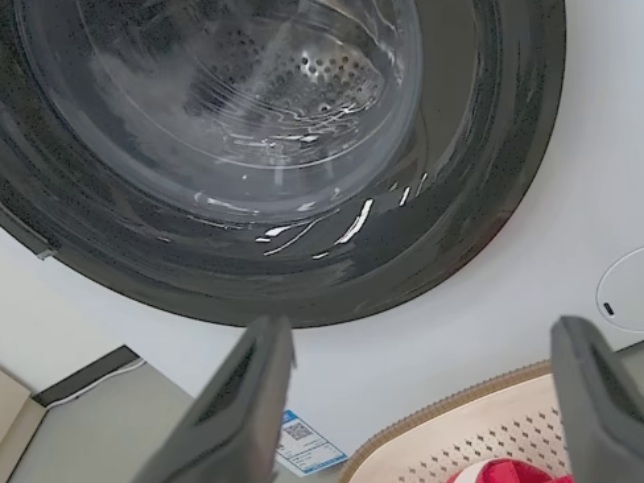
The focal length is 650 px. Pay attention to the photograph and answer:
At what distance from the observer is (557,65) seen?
1.594 ft

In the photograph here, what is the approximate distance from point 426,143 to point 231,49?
0.182m

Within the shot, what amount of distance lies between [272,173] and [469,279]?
224 millimetres

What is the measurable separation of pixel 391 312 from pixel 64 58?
379 mm

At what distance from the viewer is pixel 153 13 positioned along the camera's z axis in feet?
1.861

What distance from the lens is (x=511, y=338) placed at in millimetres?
698

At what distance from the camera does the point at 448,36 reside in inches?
19.83

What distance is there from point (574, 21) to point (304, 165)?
0.864ft

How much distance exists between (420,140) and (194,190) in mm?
218

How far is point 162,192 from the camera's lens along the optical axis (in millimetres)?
627

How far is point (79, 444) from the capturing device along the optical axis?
1.450m

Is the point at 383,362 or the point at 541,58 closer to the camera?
the point at 541,58

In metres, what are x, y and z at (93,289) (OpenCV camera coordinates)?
(-0.239, 0.052, 0.724)

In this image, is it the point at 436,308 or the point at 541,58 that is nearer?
the point at 541,58

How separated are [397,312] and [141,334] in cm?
29.3

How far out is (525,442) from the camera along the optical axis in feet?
1.974

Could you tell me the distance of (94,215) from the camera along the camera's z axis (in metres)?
0.621

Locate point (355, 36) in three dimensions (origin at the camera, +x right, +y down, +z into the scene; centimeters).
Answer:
(2.9, -17.0, 54.8)

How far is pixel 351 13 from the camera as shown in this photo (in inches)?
21.16

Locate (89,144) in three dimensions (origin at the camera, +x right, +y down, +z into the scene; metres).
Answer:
(-0.201, -0.084, 0.606)
